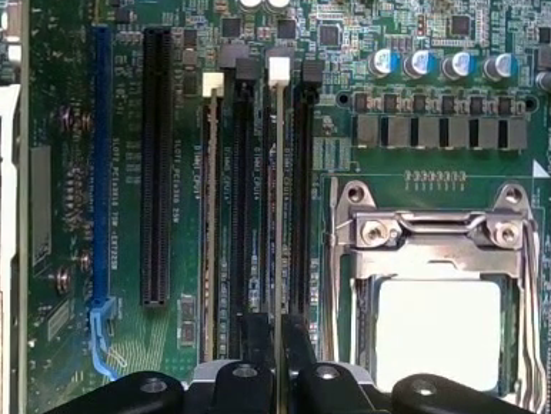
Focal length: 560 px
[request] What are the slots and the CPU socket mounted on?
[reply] They're mounted on a green printed circuit board.
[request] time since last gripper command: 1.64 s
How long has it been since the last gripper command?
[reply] 1.64 s
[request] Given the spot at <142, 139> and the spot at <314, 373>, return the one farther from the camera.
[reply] The spot at <142, 139>.
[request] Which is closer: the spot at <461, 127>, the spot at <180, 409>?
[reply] The spot at <180, 409>.
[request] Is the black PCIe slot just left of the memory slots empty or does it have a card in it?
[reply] It's empty.
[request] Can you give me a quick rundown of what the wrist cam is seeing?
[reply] It's a close view of a green computer circuit board, with a blue slot and a black slot on the left, memory slots in the middle and a metal-framed CPU socket on the right. Black gripper fingers come in from the bottom edge, and a thin module stands upright in the middle, in line with the memory slots.
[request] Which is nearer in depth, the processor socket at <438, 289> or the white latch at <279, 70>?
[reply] The white latch.
